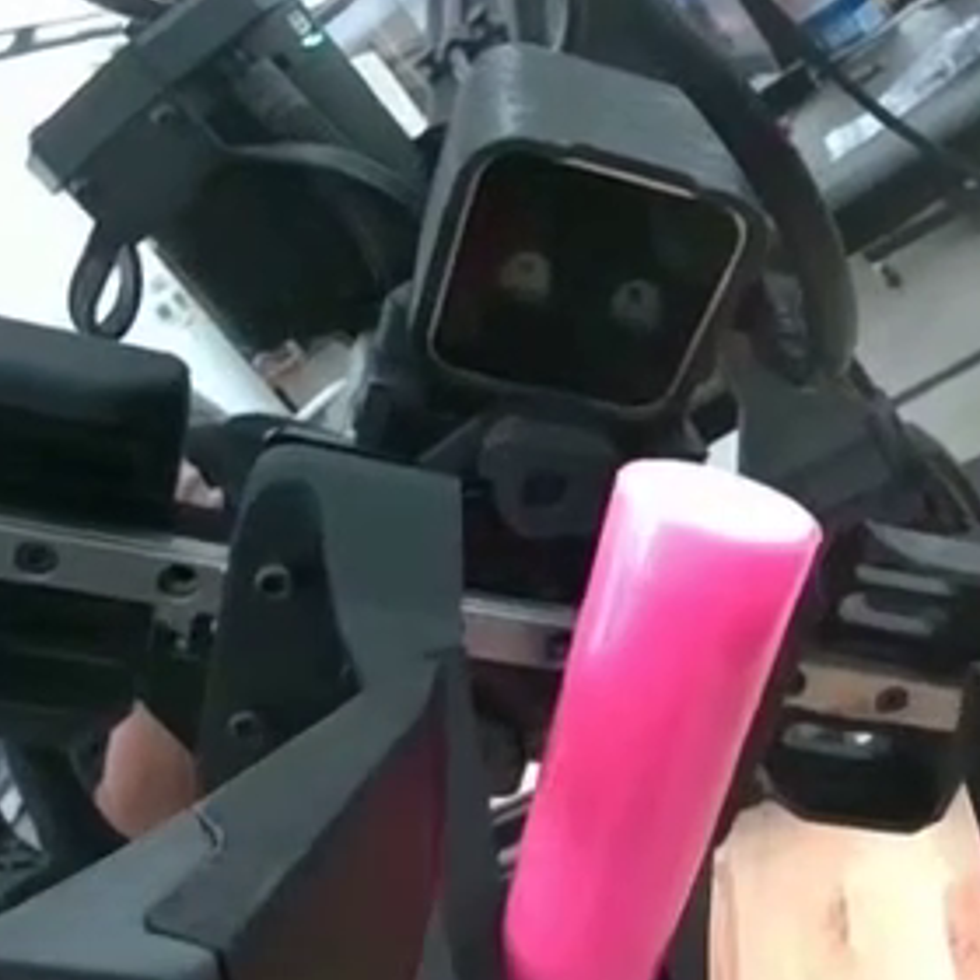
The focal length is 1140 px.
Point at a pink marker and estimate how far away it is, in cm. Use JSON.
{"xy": [705, 540], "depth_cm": 9.3}
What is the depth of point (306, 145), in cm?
22.4
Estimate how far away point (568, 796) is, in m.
0.102
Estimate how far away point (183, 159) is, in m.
0.221
